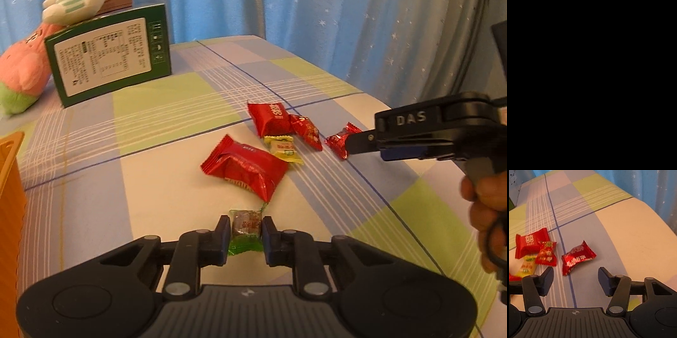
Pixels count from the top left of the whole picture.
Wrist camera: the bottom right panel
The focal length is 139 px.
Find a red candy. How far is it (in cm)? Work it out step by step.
Pixel: (578, 257)
Opposite edges: (562, 267), (590, 248)
Size in the image = √((590 − 562)² + (267 − 248)²) = 34 px
Physical size ≈ 4.9 cm
Distance = focal length × physical size / size in the image = 139 × 4.9 / 34 = 20.0 cm
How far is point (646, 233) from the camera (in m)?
0.197
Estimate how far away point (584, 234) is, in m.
0.239
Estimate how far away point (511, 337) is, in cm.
3.8
